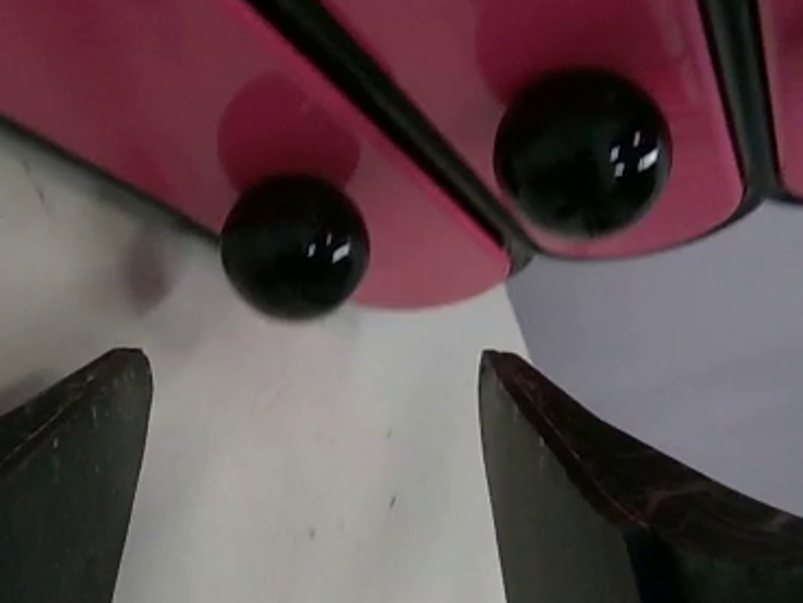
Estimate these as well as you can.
To fit around the knob at (x=582, y=155), the fingers should spread 0.030 metres.
The distance between the lens and the knob at (x=582, y=155) is 0.142 metres.
